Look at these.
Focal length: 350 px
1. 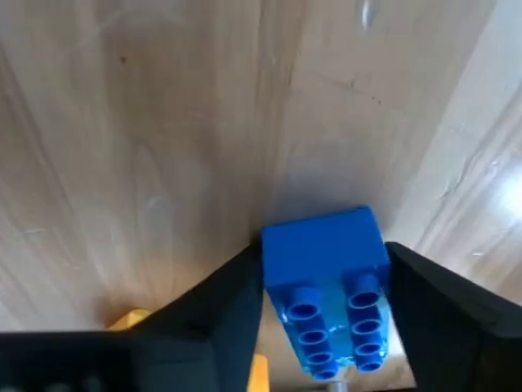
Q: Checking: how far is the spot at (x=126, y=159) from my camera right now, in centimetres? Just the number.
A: 8.1
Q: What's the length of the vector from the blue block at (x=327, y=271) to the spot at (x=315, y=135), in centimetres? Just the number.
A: 3.3
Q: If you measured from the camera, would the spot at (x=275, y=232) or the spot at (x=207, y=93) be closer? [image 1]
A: spot at (x=207, y=93)
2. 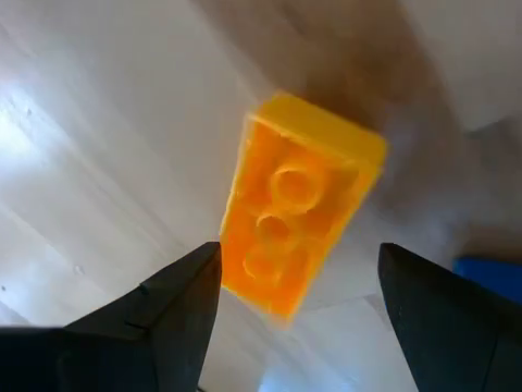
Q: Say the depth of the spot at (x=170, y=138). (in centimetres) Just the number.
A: 11.3
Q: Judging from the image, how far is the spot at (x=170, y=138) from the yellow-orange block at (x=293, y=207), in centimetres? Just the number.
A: 4.9
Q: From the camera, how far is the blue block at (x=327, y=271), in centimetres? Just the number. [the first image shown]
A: 8.5
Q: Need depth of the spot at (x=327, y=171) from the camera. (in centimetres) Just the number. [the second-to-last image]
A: 8.7
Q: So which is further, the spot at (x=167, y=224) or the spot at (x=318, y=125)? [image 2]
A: spot at (x=167, y=224)
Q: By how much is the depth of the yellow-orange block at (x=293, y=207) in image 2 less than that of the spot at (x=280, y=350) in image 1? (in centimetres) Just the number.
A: 6.7
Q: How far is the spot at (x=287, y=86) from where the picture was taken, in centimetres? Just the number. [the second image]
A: 9.4
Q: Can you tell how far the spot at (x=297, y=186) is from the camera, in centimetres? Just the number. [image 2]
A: 8.6
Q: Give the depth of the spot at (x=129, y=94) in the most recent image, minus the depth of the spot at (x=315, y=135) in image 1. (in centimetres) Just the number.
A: 2.8
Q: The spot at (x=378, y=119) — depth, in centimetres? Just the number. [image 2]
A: 9.2
